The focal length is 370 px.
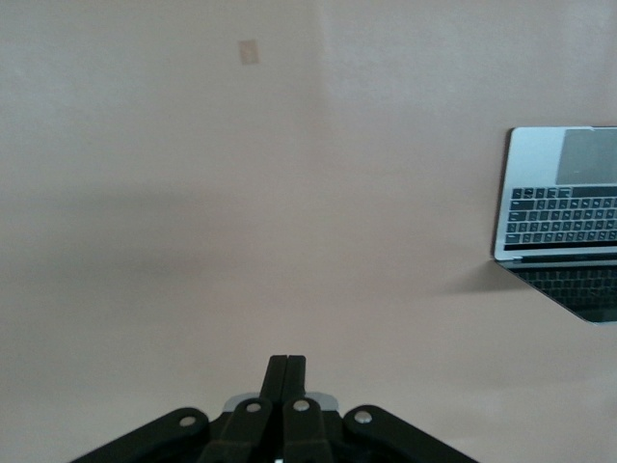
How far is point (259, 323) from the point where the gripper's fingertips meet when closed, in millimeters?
466

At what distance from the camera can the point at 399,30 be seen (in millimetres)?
502

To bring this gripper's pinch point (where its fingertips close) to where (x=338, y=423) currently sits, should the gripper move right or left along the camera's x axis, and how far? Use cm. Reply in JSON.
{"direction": "right", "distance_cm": 1.9}

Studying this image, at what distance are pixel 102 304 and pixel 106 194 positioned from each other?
0.18 meters

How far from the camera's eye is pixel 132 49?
0.48m

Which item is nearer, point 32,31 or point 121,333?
point 32,31

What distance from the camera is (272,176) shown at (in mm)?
546

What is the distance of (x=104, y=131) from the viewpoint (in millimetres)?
510

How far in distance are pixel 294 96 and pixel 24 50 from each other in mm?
349

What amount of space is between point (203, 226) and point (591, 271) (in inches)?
23.41

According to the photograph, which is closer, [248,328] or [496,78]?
[496,78]

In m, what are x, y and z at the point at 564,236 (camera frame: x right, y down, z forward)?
(0.414, 0.002, 0.606)

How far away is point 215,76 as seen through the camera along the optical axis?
0.50m

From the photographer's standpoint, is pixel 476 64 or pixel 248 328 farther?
pixel 248 328

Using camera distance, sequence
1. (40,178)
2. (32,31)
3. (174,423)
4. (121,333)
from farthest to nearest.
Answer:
1. (121,333)
2. (40,178)
3. (32,31)
4. (174,423)

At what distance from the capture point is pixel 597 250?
618 mm

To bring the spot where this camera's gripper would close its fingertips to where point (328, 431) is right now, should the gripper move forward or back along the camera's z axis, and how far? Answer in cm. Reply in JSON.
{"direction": "back", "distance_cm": 5.4}

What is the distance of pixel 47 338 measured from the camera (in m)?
0.59

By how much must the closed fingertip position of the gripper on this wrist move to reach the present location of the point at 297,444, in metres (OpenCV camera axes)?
(0.007, -0.010, -0.071)

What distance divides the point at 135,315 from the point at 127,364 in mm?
93

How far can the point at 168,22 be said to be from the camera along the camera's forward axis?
0.48 meters

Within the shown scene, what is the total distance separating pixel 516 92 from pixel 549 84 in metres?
0.05

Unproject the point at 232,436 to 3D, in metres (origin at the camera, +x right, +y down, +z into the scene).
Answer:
(-0.022, 0.055, 0.102)

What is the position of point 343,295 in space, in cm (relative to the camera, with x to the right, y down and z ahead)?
(5.3, 9.8, 61.3)

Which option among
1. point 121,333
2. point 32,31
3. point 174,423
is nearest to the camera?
point 174,423

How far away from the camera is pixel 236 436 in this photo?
102 millimetres

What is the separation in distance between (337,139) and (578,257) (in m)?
0.45
